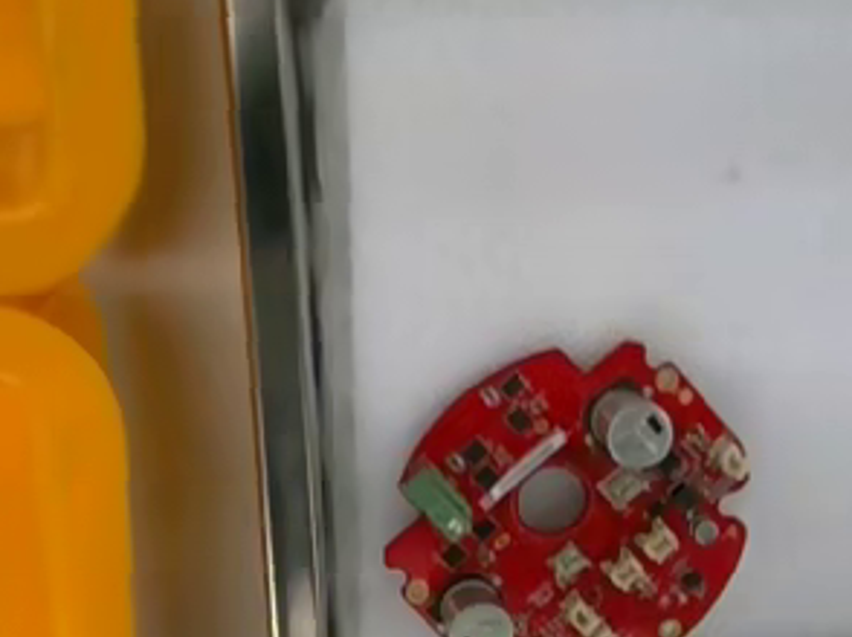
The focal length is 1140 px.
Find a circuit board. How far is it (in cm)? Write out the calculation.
Location: (604, 519)
Edge pixels: (435, 630), (707, 404)
Span in the image = √((707 − 435)² + (630 − 404)²) = 354 px
True span ≈ 9.0 cm
Depth = focal length × true span / span in the image = 1140 × 9.0 / 354 = 29.0 cm
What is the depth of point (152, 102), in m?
0.259
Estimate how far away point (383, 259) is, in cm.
27.4
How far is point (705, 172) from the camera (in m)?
0.276
